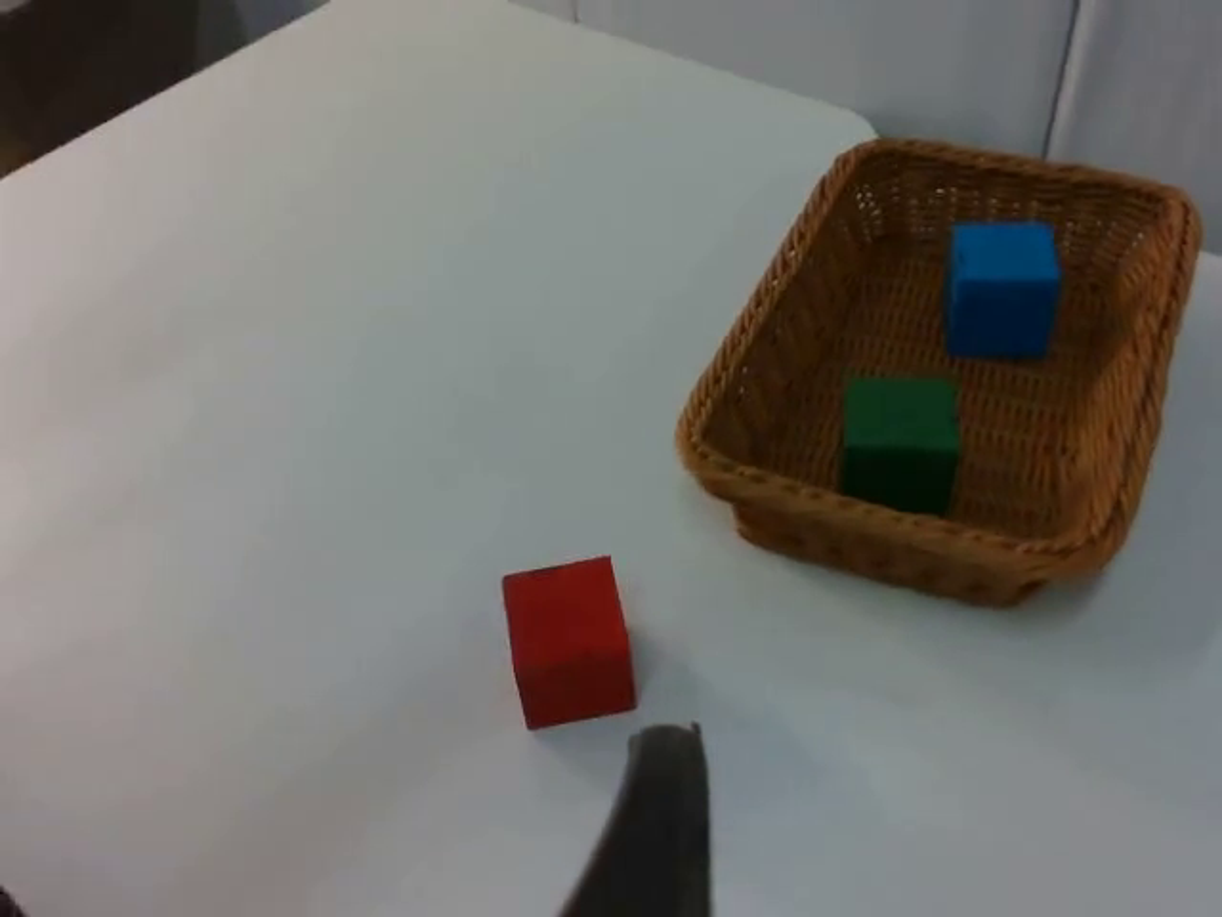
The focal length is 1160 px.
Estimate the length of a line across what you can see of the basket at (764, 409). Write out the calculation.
Actual size ≈ 19.6 cm
Opposite edges: (735, 321), (1161, 413)
Size in the image = √((1161 − 735)² + (413 − 321)²) = 436 px
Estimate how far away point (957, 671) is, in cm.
50.7
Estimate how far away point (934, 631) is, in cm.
52.1
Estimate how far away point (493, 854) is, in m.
0.47
